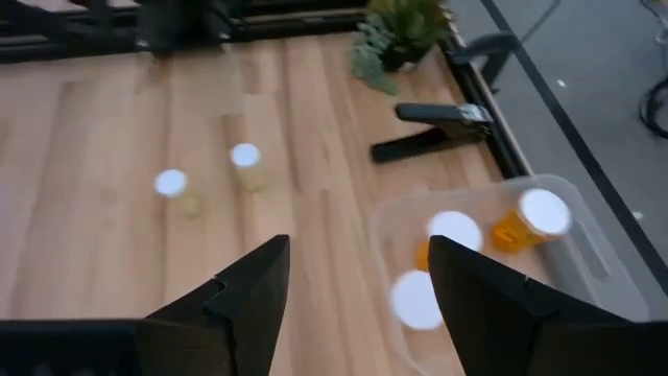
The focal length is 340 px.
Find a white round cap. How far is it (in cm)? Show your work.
Pixel: (415, 309)
Edges: (405, 273), (422, 329)
Apparent size = √((422 - 405)² + (329 - 273)²) = 59 px
Real size ≈ 4.3 cm
Depth = focal length × real size / apparent size = 340 × 4.3 / 59 = 24.8 cm
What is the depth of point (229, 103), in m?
0.436
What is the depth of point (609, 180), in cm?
140.4
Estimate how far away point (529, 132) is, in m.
1.503
